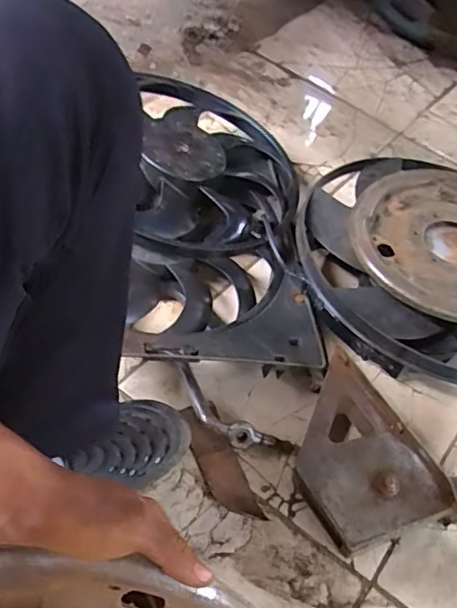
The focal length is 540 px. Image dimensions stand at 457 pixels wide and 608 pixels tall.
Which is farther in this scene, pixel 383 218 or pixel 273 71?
pixel 273 71

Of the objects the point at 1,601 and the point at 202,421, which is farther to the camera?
the point at 202,421

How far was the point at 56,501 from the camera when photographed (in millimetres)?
299

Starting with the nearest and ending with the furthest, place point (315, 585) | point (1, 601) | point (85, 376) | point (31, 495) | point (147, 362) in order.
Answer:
point (31, 495) → point (1, 601) → point (85, 376) → point (315, 585) → point (147, 362)

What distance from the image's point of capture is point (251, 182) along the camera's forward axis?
0.864 meters

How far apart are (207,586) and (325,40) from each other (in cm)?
116.6

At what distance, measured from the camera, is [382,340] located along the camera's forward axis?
0.652 m

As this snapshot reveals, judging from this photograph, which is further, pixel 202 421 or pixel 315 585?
pixel 202 421

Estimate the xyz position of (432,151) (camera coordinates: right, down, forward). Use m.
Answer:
(0.386, -0.283, 1.030)

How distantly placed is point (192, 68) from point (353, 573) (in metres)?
1.001

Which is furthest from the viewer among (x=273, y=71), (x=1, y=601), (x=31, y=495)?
(x=273, y=71)

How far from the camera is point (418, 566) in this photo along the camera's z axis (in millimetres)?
570

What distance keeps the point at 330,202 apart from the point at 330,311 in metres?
0.186

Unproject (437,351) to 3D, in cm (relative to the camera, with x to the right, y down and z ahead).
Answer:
(27.6, 6.2, 68.5)

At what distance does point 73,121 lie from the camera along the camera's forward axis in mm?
344

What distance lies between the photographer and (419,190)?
0.798 m

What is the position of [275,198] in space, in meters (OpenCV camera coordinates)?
(0.077, -0.164, 0.878)

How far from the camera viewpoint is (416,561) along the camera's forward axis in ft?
1.879

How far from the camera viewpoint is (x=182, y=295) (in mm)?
777

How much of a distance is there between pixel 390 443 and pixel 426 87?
0.841m

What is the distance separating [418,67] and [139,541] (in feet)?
3.835

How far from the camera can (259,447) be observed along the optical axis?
0.658 metres

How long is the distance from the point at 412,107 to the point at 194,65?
44.3 cm
